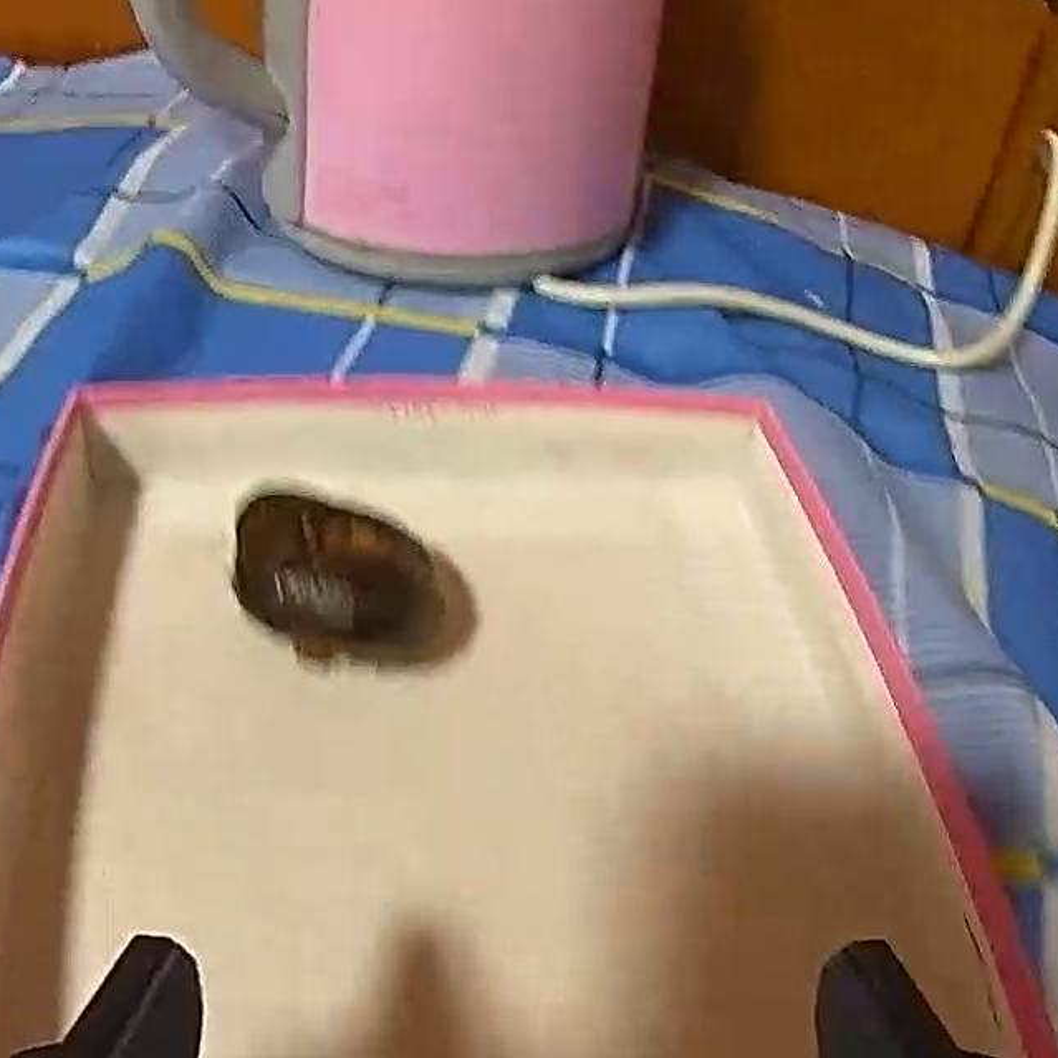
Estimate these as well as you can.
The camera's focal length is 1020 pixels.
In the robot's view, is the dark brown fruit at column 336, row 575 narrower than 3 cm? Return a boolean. false
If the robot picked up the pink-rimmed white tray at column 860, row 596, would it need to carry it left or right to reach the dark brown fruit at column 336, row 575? left
